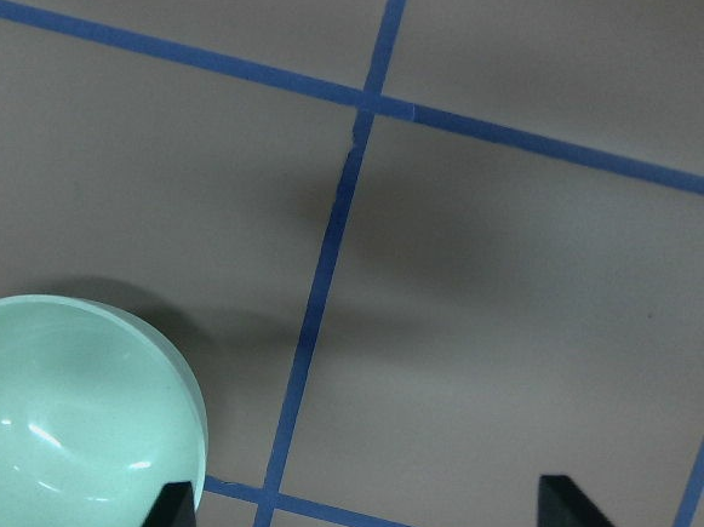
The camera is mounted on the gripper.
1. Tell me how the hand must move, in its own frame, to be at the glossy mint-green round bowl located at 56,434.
16.3 centimeters to the left; 4.3 centimeters down; 15.4 centimeters forward
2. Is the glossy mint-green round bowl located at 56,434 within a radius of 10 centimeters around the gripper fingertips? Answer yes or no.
No
